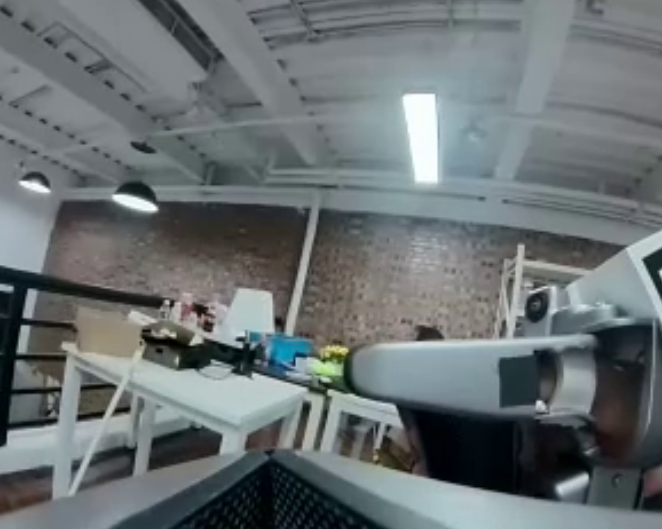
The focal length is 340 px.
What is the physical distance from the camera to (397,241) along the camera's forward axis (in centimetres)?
390.9

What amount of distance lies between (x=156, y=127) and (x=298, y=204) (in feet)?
6.546

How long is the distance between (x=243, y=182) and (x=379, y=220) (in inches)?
78.07

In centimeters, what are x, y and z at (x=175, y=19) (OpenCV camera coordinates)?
(-98.9, -171.7, 194.7)

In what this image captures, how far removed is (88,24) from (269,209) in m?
2.974

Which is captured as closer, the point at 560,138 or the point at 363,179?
the point at 560,138

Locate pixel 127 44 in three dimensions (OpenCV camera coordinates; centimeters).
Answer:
(-136.4, -160.2, 195.1)

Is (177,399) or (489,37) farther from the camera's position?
(489,37)

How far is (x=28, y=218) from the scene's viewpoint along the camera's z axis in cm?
499.3

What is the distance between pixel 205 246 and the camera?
4.560 m

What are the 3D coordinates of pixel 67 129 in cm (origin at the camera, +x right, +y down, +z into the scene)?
(-374.9, -207.9, 398.0)

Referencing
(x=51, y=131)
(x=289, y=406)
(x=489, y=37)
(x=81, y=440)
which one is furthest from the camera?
(x=51, y=131)

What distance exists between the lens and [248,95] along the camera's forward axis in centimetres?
308.6

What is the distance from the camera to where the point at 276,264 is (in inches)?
166.33

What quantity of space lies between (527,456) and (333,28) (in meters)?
2.689

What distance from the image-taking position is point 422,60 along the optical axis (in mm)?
2396

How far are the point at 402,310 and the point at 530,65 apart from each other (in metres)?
2.561

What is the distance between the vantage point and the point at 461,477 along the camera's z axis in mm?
169

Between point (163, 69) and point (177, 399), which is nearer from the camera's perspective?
point (177, 399)

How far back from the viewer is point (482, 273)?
3.608 metres

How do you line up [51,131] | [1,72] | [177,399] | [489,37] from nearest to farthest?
[177,399], [489,37], [1,72], [51,131]

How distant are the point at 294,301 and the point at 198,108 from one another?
7.445 feet

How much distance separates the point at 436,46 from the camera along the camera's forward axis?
2230mm
